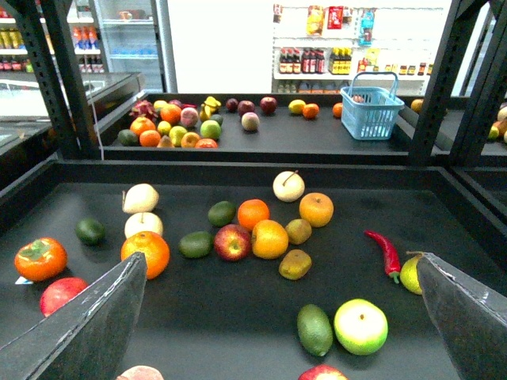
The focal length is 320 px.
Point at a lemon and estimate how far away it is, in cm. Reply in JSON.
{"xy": [409, 274], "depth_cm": 60.8}
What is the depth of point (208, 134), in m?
1.314
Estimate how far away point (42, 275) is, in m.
0.613
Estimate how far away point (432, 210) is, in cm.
86.7
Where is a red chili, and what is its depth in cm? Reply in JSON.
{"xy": [386, 251], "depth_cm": 69.4}
